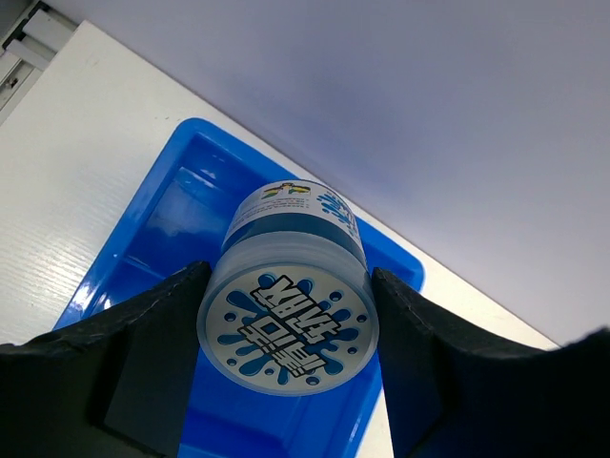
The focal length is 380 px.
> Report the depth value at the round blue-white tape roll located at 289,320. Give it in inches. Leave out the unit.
4.7
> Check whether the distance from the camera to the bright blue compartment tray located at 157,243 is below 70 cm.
yes
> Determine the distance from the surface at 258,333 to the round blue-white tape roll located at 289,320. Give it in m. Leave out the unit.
0.012
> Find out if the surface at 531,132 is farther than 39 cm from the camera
no
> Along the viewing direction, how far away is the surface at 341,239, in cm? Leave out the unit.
12.8
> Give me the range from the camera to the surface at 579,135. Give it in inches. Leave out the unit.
6.8
